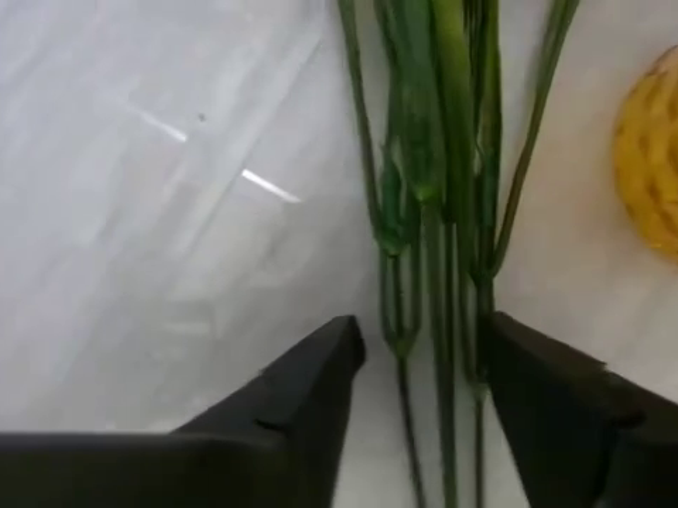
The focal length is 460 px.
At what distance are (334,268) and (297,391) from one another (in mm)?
43

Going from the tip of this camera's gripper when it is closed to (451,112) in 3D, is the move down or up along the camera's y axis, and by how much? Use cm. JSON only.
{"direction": "up", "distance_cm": 5.2}

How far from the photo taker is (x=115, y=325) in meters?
0.109

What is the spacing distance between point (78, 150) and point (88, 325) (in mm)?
40

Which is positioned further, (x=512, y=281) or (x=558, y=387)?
(x=512, y=281)

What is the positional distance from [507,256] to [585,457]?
2.09 inches

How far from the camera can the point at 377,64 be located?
10.5cm

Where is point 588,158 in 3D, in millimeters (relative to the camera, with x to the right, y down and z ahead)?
(58, -22, 103)

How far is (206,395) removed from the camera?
109 mm

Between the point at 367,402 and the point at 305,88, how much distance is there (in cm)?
7.5

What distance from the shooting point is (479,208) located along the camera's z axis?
0.107 m

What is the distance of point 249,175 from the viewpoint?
10.7 centimetres

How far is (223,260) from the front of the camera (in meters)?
0.106

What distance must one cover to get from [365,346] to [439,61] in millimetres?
68

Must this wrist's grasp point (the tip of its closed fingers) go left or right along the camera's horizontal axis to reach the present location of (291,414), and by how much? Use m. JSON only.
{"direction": "left", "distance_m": 0.024}

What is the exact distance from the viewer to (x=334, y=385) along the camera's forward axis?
0.085 meters

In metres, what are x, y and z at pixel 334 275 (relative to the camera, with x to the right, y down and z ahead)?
(-0.001, 0.005, 0.107)

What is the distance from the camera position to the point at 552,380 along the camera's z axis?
0.069 metres

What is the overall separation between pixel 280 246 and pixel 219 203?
0.66 inches

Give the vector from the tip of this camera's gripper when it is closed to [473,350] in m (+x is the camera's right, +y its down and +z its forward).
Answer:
(0.015, 0.003, 0.001)

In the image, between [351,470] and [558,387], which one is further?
[351,470]

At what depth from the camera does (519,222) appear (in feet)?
0.342

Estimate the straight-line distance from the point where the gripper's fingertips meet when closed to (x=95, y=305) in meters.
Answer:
0.074

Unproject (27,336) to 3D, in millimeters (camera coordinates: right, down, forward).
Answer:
(-72, 19, 111)

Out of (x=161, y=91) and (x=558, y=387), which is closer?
(x=558, y=387)
